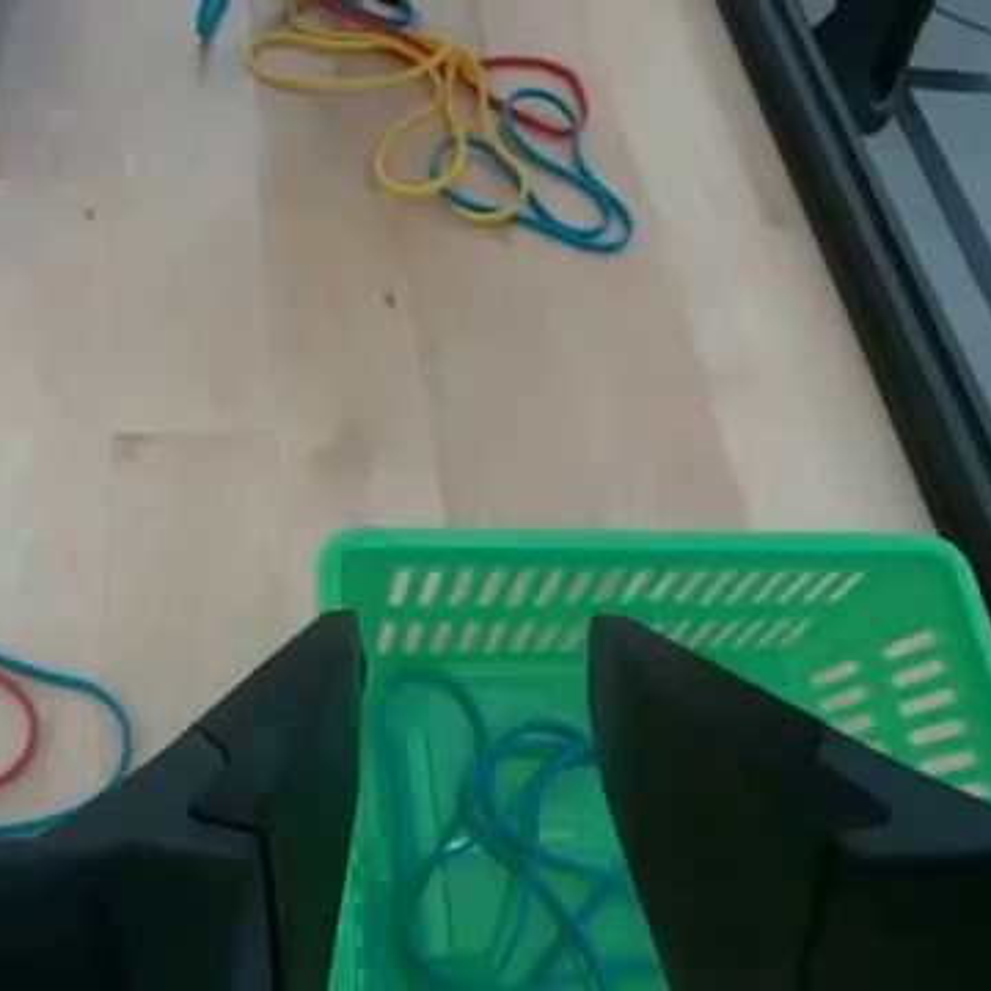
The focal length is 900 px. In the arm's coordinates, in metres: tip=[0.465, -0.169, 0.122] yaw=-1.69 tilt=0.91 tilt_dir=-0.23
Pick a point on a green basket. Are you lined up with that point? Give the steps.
Green basket: at (634, 568)
Going straight down, the gripper lands at: (360, 838)
Gap right in the picture ≈ 0.056 m
Gap up in the picture ≈ 0.051 m
Picture right, in the arm's axes = (cos(yaw), sin(yaw)) = (cos(-1.69), sin(-1.69)) = (-0.119, -0.993)
Picture up, in the arm's axes = (-sin(yaw), cos(yaw)) = (0.993, -0.119)
Move = gap right · picture right + gap up · picture up = 0.056 · (-0.119, -0.993) + 0.051 · (0.993, -0.119) = (0.044, -0.062) m
New position = tip + move = (0.465, -0.169) + (0.044, -0.062) = (0.509, -0.231) m
Length of the move = √(0.044² + (-0.062)²) = 0.076 m
Lined up (within 0.02 m)? 0.076 ≥ 0.02, so no
